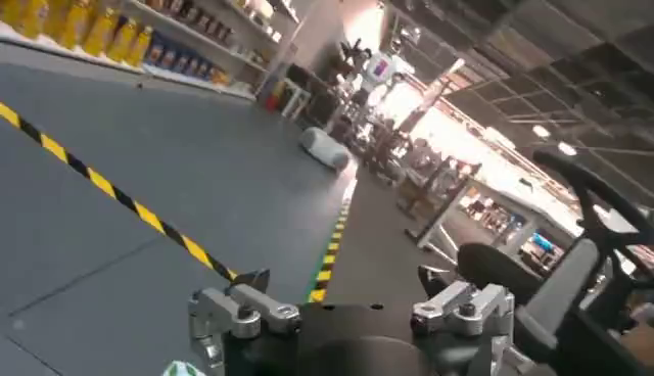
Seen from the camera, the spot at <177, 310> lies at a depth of 0.748 metres.
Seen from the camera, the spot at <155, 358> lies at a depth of 0.624 metres.
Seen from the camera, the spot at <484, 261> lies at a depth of 0.716 metres.
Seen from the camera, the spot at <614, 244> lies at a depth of 0.543 metres.
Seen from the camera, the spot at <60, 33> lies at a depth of 1.506 metres.
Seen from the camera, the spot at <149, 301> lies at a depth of 0.723 metres.
